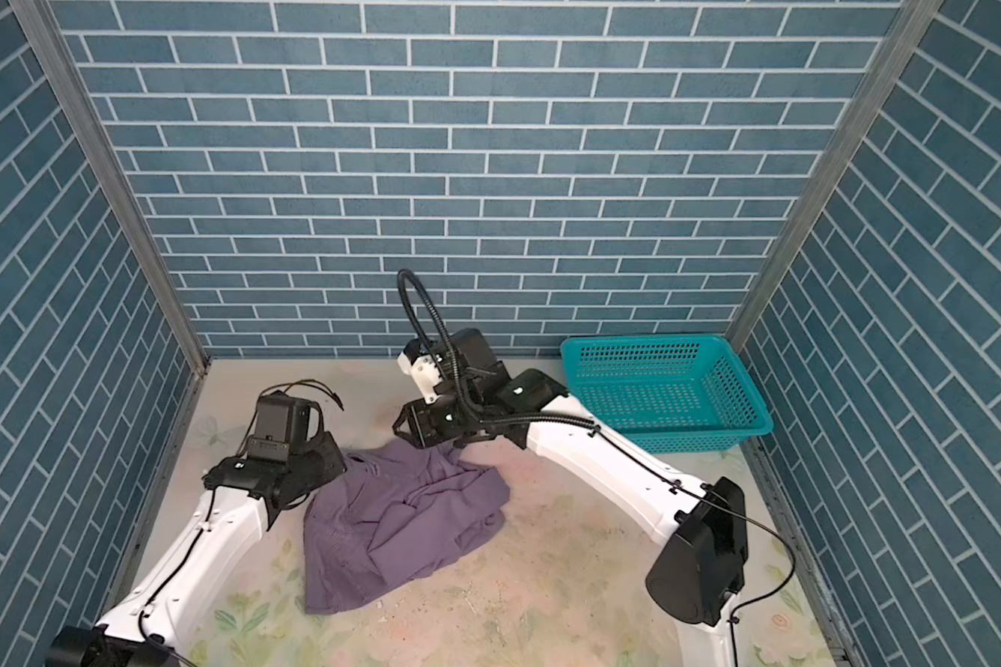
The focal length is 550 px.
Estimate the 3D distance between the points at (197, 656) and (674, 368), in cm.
104.6
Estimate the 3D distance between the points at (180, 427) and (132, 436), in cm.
16.5
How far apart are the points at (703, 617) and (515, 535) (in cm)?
45.2
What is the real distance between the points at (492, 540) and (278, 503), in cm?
45.5
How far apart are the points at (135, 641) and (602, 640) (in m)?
0.67
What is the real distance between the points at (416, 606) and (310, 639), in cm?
17.1
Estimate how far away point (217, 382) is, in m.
1.22
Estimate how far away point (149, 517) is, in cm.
103.5
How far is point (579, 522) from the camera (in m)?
0.98
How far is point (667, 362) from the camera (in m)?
1.17
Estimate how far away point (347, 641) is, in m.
0.85
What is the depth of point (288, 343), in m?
1.24
